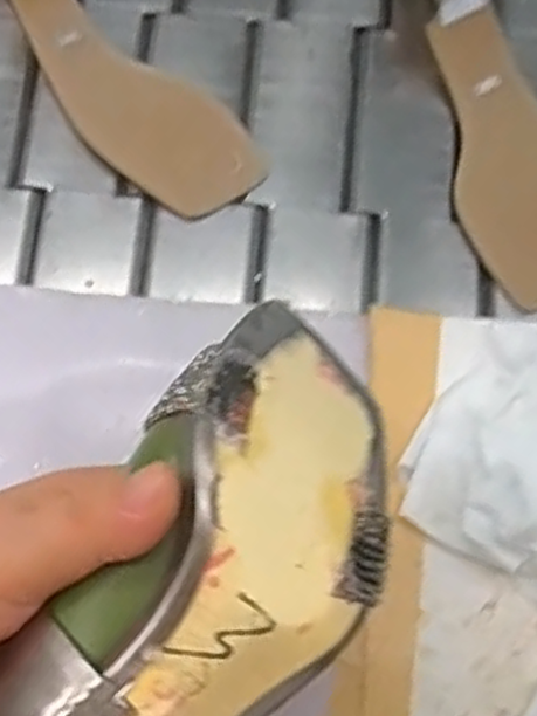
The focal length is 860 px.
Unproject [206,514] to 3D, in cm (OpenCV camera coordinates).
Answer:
(-1.7, 4.3, 23.1)

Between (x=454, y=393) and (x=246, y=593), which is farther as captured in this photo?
(x=454, y=393)

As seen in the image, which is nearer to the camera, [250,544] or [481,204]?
[250,544]

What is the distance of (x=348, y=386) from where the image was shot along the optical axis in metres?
0.306

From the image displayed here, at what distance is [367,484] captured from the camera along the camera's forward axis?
0.276 metres

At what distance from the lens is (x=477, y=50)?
0.537 metres

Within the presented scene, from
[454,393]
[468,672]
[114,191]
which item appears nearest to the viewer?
[468,672]

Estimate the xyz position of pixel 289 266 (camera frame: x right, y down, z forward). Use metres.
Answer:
(0.011, -0.050, 0.494)

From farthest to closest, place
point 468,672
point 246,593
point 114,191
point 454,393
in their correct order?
1. point 114,191
2. point 454,393
3. point 468,672
4. point 246,593

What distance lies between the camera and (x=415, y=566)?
1.239 ft

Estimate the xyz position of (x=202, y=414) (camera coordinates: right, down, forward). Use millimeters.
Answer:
(-19, 16, 243)

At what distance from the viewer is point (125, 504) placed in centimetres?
22.5

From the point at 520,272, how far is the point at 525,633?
212mm

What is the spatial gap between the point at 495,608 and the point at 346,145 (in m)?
0.282

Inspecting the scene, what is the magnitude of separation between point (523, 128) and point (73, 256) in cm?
27.1

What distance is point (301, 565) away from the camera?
0.239 meters

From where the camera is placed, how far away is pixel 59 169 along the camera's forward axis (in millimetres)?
503

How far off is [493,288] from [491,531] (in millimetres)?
175

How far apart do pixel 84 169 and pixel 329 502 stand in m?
0.318

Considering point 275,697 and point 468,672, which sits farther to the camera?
point 468,672

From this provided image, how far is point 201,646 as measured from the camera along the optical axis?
22.7 centimetres

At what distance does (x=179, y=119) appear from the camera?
513 millimetres

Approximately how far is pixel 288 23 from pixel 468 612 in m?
0.368
